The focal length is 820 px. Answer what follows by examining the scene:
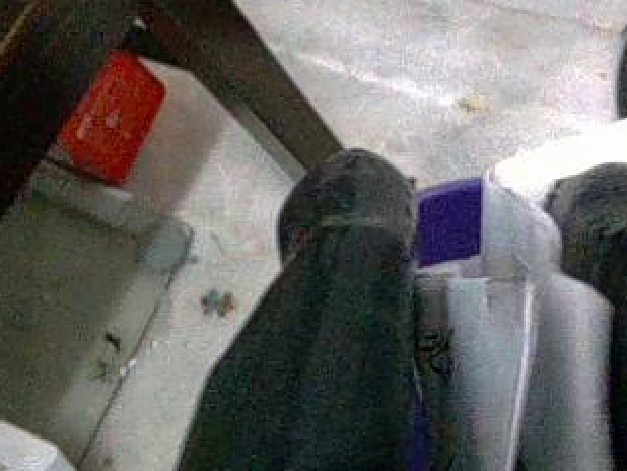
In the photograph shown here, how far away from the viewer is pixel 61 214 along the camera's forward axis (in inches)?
32.31

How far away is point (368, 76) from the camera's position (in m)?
0.78

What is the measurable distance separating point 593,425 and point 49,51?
1.167 ft

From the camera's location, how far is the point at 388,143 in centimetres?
75.0

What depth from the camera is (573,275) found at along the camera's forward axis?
76 millimetres

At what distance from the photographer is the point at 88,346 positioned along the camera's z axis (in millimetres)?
774

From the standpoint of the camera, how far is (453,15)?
2.504 ft

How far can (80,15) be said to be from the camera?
38.0 centimetres

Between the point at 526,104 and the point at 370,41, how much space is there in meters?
0.17

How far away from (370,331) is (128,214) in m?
0.75

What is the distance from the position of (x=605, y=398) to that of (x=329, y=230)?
2.8 cm

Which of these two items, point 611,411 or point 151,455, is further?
point 151,455

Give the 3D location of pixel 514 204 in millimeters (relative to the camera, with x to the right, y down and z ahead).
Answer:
(23, -4, 94)

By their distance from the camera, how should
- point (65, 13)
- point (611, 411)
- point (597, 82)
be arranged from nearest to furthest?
point (611, 411)
point (65, 13)
point (597, 82)

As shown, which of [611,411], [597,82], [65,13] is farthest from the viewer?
[597,82]

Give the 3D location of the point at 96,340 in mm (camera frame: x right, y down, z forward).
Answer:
(-191, 91, 773)

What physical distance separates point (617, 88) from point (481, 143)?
12.8 centimetres

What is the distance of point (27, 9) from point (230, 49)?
0.15m

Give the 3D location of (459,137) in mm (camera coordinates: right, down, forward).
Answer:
(133, -89, 730)

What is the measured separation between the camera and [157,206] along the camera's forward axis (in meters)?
0.81

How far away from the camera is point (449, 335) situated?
0.267 feet

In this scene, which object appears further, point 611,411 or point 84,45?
point 84,45

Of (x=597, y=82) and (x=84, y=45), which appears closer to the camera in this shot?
(x=84, y=45)
